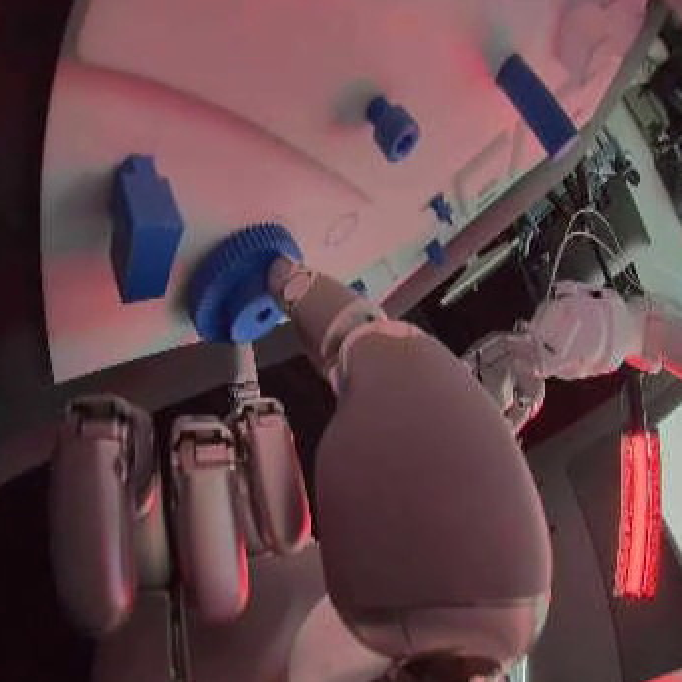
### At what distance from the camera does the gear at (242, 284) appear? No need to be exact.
11 cm

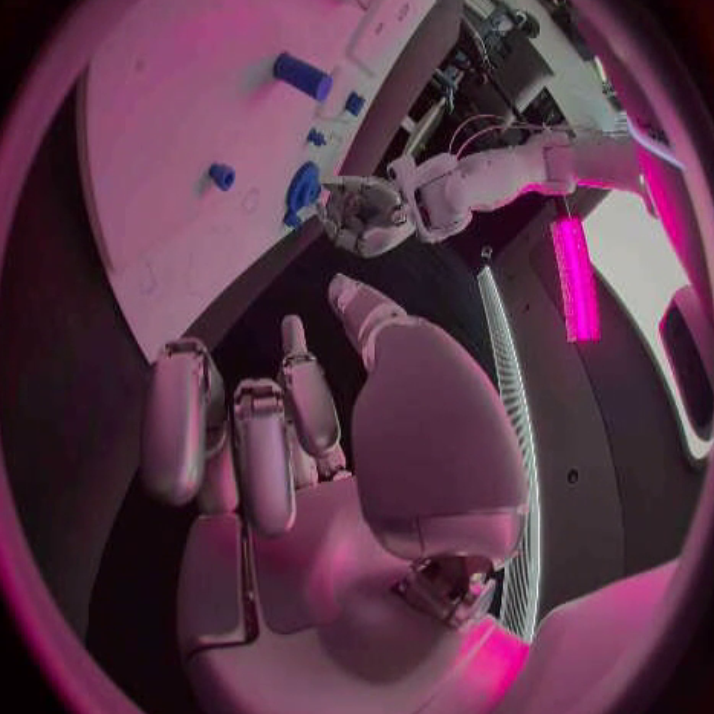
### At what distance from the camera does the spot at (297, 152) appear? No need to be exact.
19 cm

